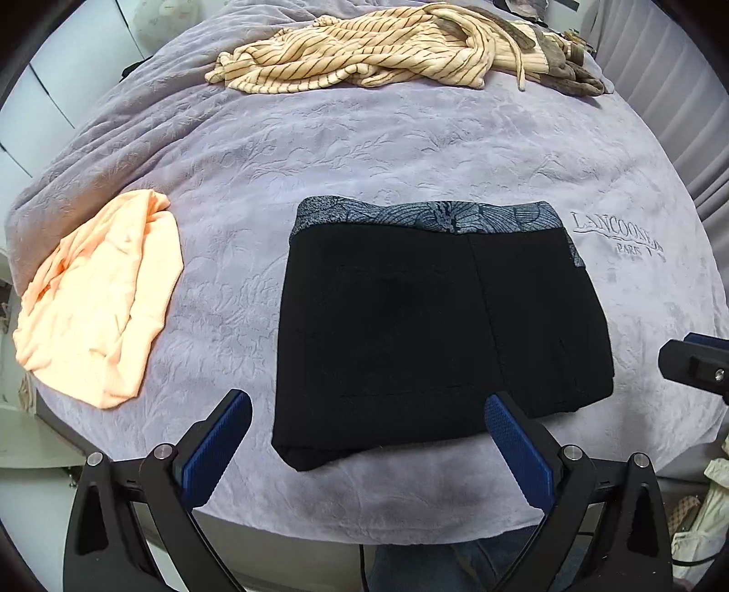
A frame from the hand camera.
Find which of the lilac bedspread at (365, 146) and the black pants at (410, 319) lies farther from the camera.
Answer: lilac bedspread
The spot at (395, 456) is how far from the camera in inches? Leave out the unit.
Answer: 8.7
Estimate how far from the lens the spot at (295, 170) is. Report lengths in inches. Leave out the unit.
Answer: 12.6
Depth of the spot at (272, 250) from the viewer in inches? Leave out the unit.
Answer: 11.2
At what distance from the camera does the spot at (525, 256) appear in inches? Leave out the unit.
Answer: 8.2
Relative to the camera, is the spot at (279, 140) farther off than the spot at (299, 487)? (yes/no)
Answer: Yes
